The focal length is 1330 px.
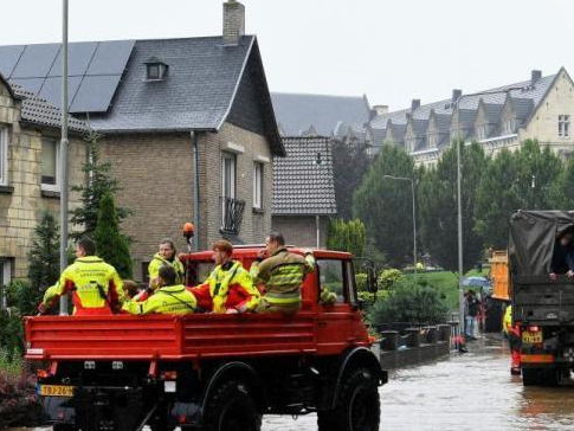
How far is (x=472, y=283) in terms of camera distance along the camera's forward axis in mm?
59738

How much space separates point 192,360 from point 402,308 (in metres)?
26.8

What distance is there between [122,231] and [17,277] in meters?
10.9

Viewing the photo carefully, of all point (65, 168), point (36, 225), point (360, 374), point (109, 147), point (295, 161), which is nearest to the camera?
point (360, 374)

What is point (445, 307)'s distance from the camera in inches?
1581

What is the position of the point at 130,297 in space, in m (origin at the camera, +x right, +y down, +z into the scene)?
(-1.74, 0.91, 14.76)

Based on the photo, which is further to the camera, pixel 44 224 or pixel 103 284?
pixel 44 224

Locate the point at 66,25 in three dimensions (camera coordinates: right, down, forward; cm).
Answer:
(-373, -322, 2245)

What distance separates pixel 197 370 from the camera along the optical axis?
12115 millimetres

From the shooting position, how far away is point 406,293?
38.7 meters

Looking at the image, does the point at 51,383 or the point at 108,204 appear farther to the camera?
the point at 108,204

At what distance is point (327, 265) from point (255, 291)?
6.60 ft

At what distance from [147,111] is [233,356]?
25429 millimetres

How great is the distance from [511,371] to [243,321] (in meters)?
15.8

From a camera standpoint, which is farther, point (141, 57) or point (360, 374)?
point (141, 57)

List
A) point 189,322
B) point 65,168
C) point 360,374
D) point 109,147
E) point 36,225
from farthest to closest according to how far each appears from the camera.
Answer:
point 109,147 > point 36,225 > point 65,168 > point 360,374 > point 189,322

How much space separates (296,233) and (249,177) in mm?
13152

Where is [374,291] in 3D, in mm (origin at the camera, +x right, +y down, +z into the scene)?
(1028, 896, 15616)

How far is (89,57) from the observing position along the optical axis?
1609 inches

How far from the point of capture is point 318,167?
2075 inches

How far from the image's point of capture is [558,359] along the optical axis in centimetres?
2316

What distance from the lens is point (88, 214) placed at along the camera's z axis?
27.0m

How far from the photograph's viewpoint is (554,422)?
17500 millimetres
